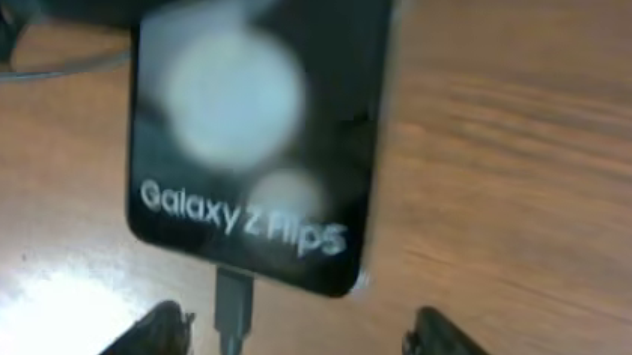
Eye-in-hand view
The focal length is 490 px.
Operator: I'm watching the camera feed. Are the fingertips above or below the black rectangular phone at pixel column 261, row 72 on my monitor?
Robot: In the image, the fingertips are below the black rectangular phone at pixel column 261, row 72.
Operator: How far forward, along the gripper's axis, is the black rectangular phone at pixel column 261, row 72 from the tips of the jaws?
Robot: Looks like 39 millimeters.
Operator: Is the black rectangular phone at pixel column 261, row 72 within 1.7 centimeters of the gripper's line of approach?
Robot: no
